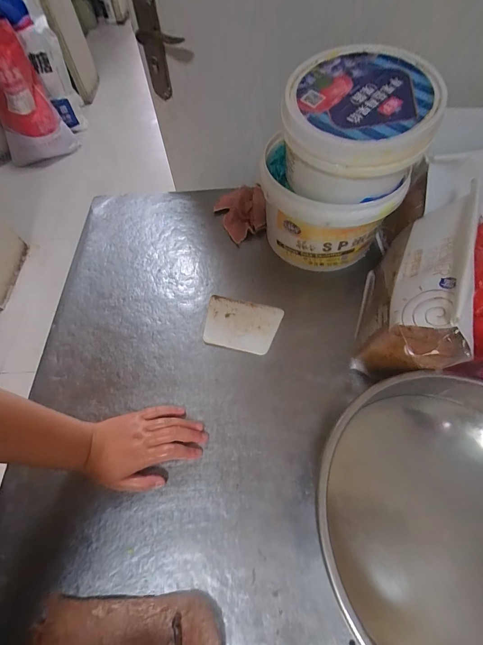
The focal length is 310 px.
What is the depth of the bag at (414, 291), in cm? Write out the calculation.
Opposite edges: (472, 181), (464, 362)
Physical size ≈ 24.4 cm
Size in the image = √((472 - 464)² + (362 - 181)²) = 181 px
Depth = focal length · physical size / size in the image = 310 · 24.4 / 181 = 41.8 cm
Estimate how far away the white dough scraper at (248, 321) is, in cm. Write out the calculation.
Opposite edges: (206, 317), (276, 332)
Physical size ≈ 12.3 cm
Size in the image = √((276 - 206)² + (332 - 317)²) = 72 px
Depth = focal length · physical size / size in the image = 310 · 12.3 / 72 = 53.0 cm
